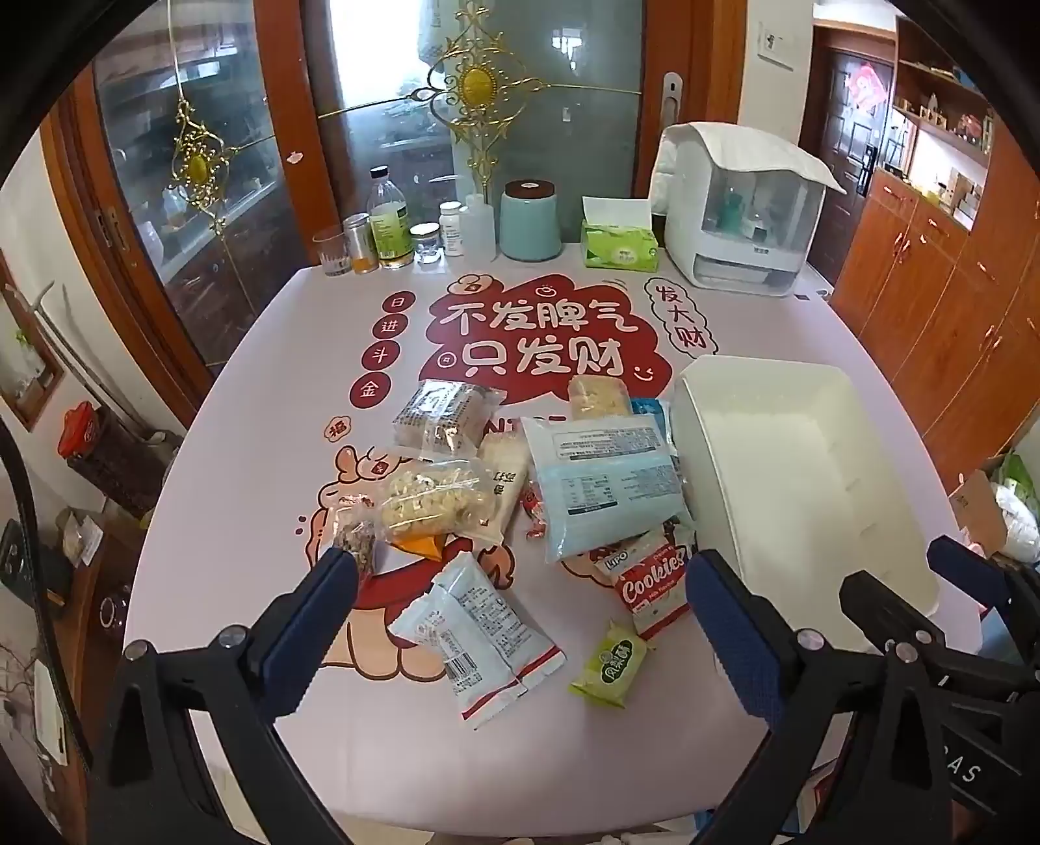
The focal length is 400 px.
Along whichever side is longest, how long is the crumbly bag at pixel (424, 500)? Report lengths in centimeters.
10.1cm
Camera-to-teal canister at pixel (528, 227) range? Report lengths in centimeters.
61.7cm
